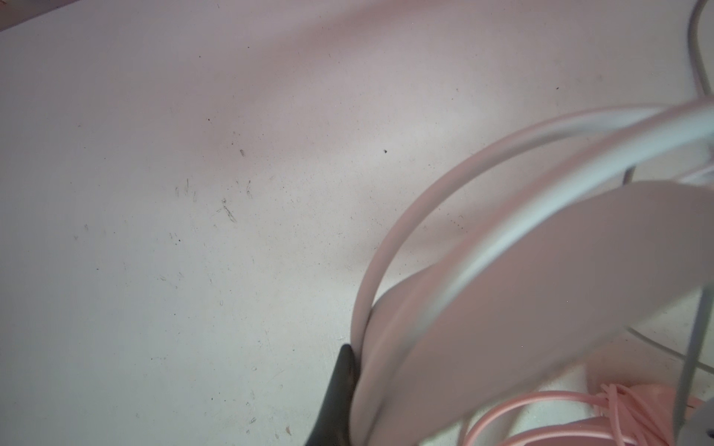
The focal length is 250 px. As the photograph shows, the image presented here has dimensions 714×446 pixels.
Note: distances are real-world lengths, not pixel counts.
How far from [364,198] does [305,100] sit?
3.77 inches

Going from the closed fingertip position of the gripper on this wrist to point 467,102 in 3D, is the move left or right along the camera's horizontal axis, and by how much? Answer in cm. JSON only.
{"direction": "right", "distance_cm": 9.4}

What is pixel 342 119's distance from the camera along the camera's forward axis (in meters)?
0.219

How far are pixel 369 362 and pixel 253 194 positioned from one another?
19.6 centimetres

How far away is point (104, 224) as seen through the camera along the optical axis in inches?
9.23

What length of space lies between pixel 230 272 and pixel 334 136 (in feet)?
0.495

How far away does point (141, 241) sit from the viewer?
0.233 meters

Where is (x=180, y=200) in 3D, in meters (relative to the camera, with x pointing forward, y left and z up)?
(0.230, 0.165, 0.016)

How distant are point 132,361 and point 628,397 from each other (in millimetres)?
420

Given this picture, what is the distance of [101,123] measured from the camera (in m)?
0.230

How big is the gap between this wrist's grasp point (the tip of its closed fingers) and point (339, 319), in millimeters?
139

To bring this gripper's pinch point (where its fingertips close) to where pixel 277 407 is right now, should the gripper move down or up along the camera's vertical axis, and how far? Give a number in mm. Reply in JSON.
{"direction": "down", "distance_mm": 115}

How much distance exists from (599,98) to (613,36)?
0.155ft

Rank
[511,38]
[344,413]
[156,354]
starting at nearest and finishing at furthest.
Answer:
[344,413], [511,38], [156,354]

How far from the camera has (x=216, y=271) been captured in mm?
231

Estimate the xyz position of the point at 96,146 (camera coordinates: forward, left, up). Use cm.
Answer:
(23.1, 24.4, 6.3)

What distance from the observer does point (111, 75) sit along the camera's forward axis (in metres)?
0.227

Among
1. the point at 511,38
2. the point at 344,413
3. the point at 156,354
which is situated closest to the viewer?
the point at 344,413

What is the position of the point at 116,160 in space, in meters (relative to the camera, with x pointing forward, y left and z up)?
(0.231, 0.225, 0.051)

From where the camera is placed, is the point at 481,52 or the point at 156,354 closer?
the point at 481,52

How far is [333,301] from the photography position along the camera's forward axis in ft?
0.745

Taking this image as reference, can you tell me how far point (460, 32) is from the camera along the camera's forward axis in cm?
21.1

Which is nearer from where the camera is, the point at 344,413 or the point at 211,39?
the point at 344,413

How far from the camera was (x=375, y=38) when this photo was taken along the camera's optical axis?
0.704ft

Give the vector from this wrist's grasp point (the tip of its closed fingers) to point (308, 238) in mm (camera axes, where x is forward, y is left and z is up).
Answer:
(132, 45, 34)

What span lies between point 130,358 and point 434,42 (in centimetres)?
39.0
